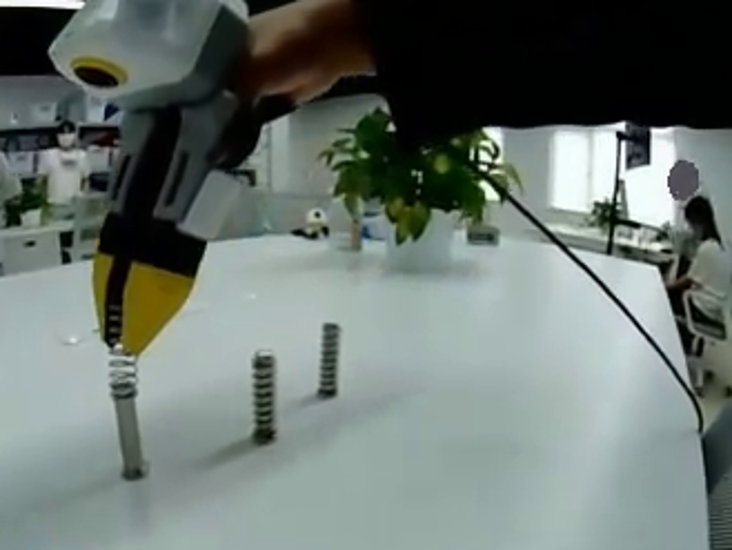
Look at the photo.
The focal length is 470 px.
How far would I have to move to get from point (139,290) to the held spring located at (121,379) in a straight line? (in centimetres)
approx 5.3 centimetres

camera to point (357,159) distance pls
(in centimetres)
94.1 centimetres.

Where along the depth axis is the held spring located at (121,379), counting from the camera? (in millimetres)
211 millimetres or so.

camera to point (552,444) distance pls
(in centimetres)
Looks like 29.7 centimetres.

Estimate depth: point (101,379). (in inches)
Roughly 13.6 inches from the viewpoint.

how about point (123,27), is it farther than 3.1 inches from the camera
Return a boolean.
true

